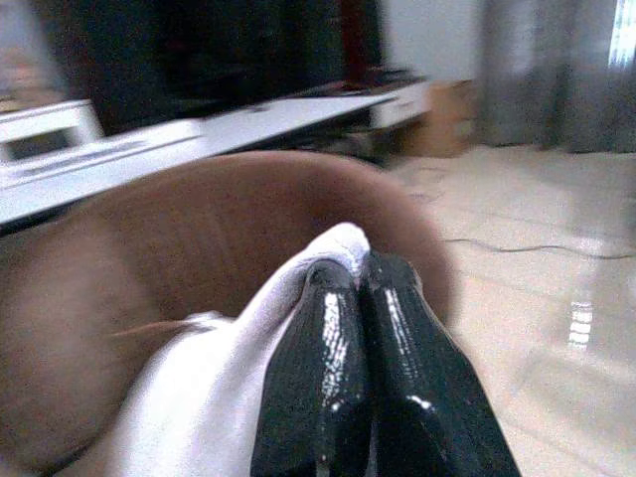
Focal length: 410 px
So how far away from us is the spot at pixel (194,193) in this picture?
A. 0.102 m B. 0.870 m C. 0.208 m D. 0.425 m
B. 0.870 m
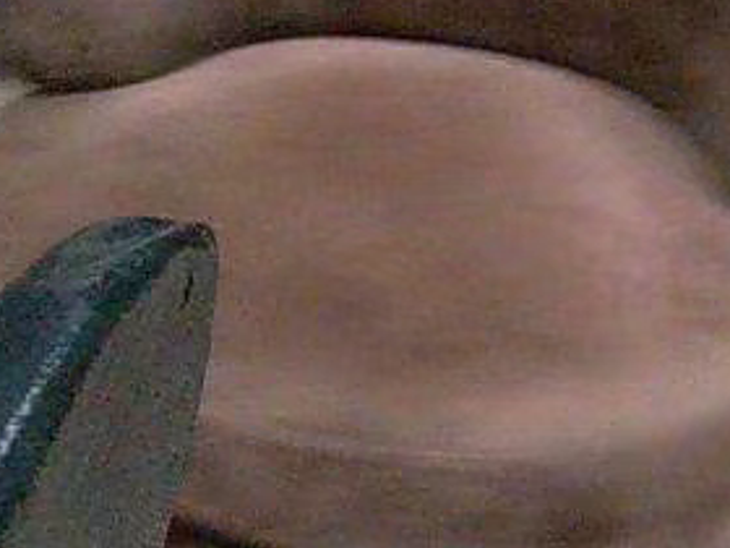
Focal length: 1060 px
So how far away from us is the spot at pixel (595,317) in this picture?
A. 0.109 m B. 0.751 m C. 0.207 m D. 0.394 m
B. 0.751 m
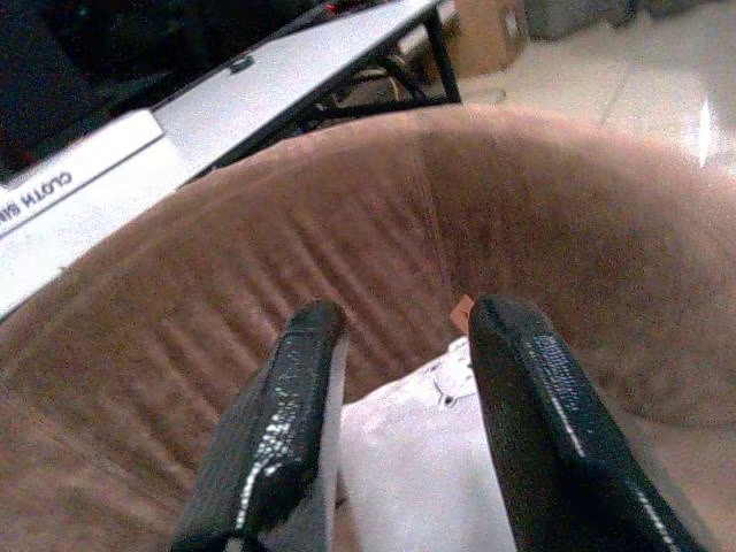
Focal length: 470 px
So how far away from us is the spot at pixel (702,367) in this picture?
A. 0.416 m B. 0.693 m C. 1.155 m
A. 0.416 m
